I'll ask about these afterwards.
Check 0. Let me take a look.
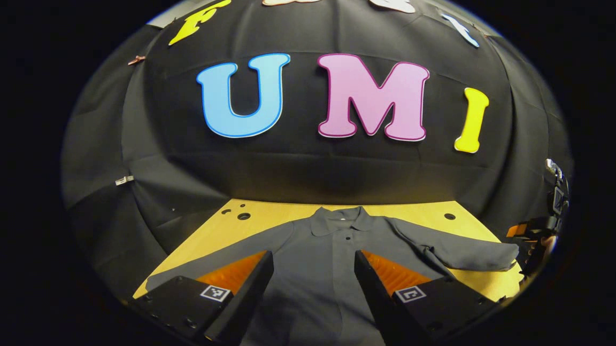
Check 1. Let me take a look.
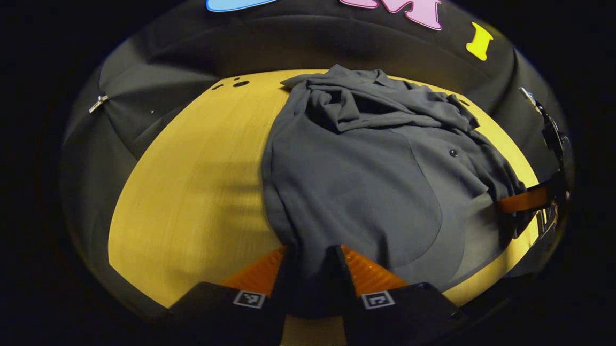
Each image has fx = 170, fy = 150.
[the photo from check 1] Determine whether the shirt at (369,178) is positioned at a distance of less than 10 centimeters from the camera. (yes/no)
No.
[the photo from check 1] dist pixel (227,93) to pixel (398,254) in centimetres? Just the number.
54.8
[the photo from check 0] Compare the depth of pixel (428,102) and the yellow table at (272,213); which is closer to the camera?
pixel (428,102)
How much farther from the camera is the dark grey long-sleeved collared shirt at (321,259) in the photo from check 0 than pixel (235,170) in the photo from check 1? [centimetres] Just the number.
17.4
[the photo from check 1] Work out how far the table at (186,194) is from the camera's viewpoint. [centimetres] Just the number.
18.6
